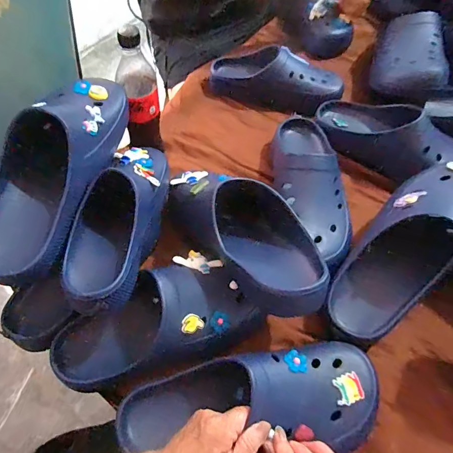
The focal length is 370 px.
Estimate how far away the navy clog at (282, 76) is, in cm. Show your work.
Opposite edges: (211, 65), (342, 92)
Real size ≈ 26.1 cm
Apparent size = sqrt((342 - 211)^2 + (92 - 65)^2) = 134 px
Depth = focal length * real size / apparent size = 370 * 26.1 / 134 = 72.1 cm
